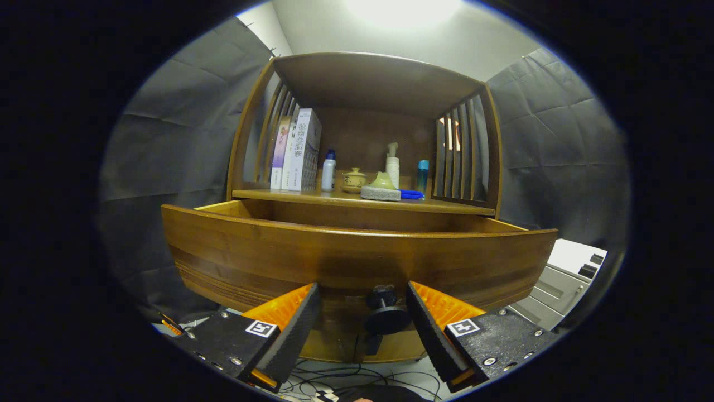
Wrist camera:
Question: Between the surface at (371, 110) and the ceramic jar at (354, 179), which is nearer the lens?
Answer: The ceramic jar at (354, 179).

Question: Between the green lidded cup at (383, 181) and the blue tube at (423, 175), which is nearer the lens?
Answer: The green lidded cup.

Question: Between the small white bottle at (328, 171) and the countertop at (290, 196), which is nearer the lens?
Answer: The countertop.

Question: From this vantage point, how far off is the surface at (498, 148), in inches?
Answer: About 11.4 inches.

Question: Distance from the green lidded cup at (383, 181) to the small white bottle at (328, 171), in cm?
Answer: About 22.5 centimeters.

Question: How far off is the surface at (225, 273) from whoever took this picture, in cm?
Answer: About 13.7 centimeters.

